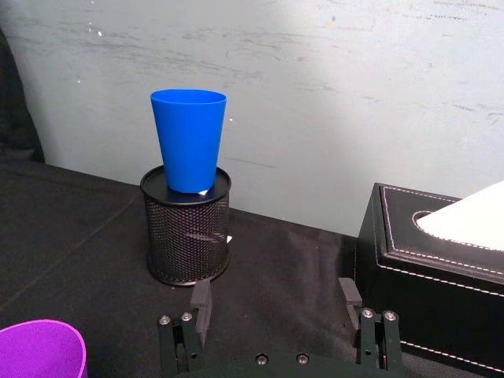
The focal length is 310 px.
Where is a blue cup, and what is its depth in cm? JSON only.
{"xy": [187, 114], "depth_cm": 23.5}
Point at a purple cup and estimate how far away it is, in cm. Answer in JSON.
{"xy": [37, 348], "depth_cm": 21.3}
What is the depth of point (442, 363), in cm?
25.5
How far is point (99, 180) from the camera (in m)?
0.476
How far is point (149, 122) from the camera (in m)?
0.741
